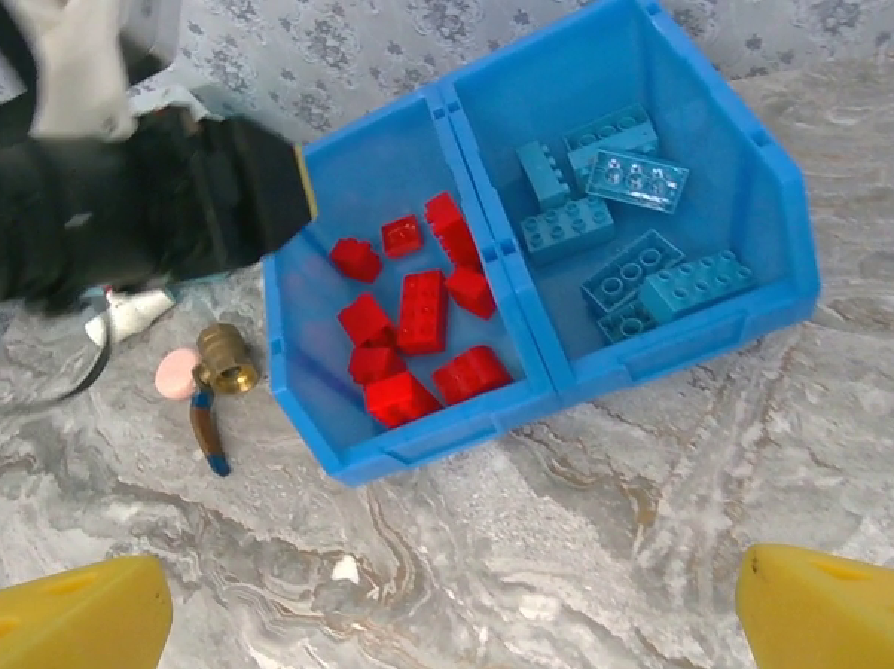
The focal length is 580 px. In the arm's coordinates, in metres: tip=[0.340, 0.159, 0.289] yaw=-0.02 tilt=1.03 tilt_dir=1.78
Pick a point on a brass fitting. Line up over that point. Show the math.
Brass fitting: at (225, 357)
Spot straight below the gripper: (631, 666)
Error right in the image ≈ -0.282 m
Error up in the image ≈ 0.233 m
Image right, in the arm's axes = (cos(yaw), sin(yaw)) = (cos(-0.02), sin(-0.02)) = (1.000, -0.020)
Image up, in the arm's axes = (-sin(yaw), cos(yaw)) = (0.020, 1.000)
Move = error right × image right + error up × image up = -0.282 × (1.000, -0.020) + 0.233 × (0.020, 1.000) = (-0.277, 0.239) m
Goal = tip + move = (0.340, 0.159) + (-0.277, 0.239) = (0.063, 0.398) m
Distance to move = √((-0.277)² + 0.239²) = 0.366 m
Lined up to begin with (within 0.02 m)? 0.366 ≥ 0.02, so no
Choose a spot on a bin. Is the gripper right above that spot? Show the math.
Bin: at (460, 417)
Spot straight below the gripper: (631, 666)
Error right in the image ≈ -0.073 m
Error up in the image ≈ 0.136 m
Image right, in the arm's axes = (cos(yaw), sin(yaw)) = (cos(-0.02), sin(-0.02)) = (1.000, -0.020)
Image up, in the arm's axes = (-sin(yaw), cos(yaw)) = (0.020, 1.000)
Move = error right × image right + error up × image up = -0.073 × (1.000, -0.020) + 0.136 × (0.020, 1.000) = (-0.070, 0.137) m
Goal = tip + move = (0.340, 0.159) + (-0.070, 0.137) = (0.270, 0.296) m
Distance to move = √((-0.070)² + 0.137²) = 0.154 m
Lined up (within 0.02 m)? 0.154 ≥ 0.02, so no
